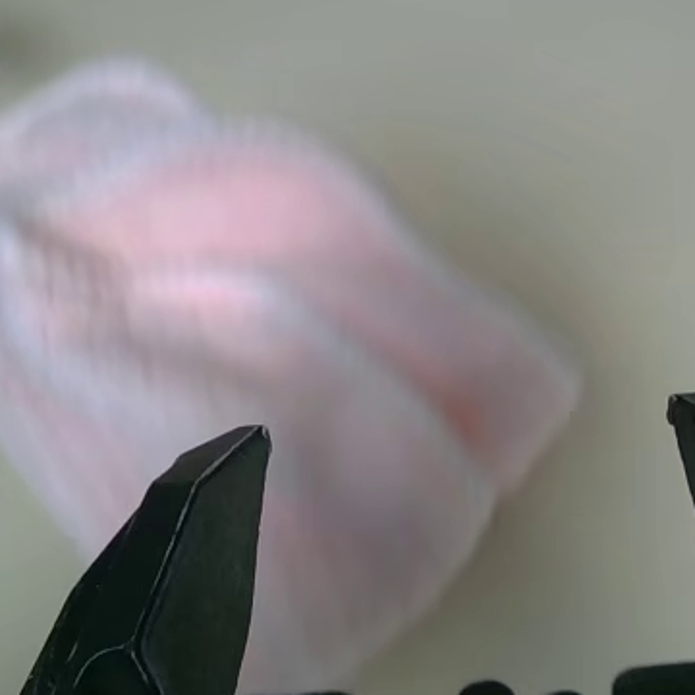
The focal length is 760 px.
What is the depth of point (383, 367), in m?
0.248
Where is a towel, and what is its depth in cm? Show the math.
Position in the image: (230, 284)
Edge pixels: (50, 510), (353, 168)
Span in pixels = √((353 - 50)² + (510 - 168)²) = 457 px
Physical span ≈ 16.2 cm
Distance = focal length · physical span / span in pixels = 760 · 16.2 / 457 = 26.9 cm
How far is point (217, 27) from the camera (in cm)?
32.9
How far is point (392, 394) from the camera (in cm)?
24.5
